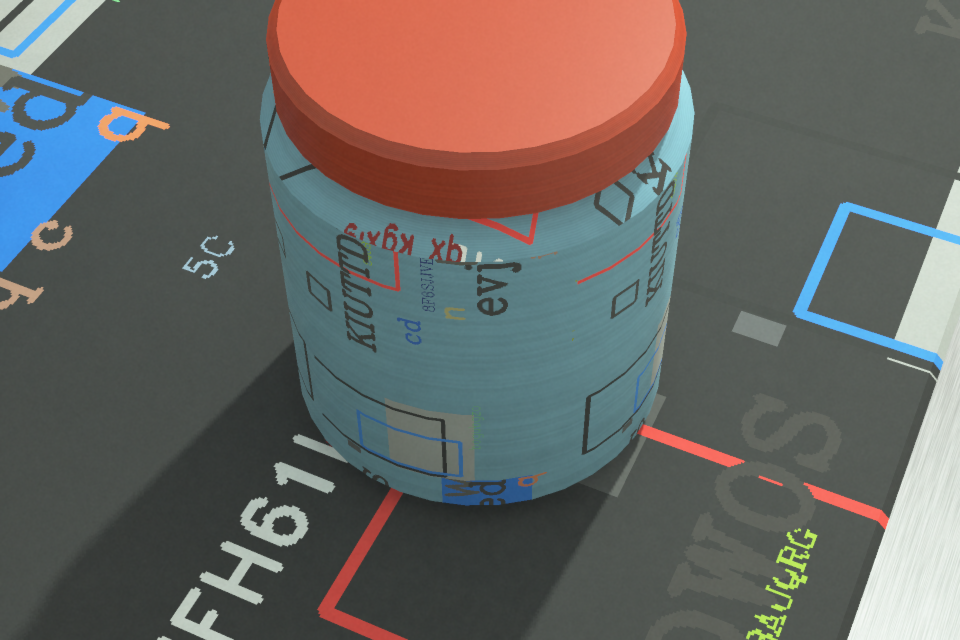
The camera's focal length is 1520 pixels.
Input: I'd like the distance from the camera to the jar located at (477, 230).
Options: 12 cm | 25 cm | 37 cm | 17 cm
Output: 25 cm
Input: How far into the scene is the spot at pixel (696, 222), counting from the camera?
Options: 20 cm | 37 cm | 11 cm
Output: 37 cm
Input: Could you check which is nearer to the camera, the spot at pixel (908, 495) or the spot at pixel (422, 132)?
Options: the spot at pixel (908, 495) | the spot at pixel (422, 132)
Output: the spot at pixel (422, 132)
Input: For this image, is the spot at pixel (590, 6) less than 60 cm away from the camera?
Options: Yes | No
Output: Yes
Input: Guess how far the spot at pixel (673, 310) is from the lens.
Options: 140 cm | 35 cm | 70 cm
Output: 35 cm
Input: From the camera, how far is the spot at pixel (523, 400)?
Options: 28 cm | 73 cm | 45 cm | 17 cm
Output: 28 cm
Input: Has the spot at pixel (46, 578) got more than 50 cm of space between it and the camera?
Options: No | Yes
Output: No
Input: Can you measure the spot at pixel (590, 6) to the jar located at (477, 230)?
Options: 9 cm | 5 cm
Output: 5 cm
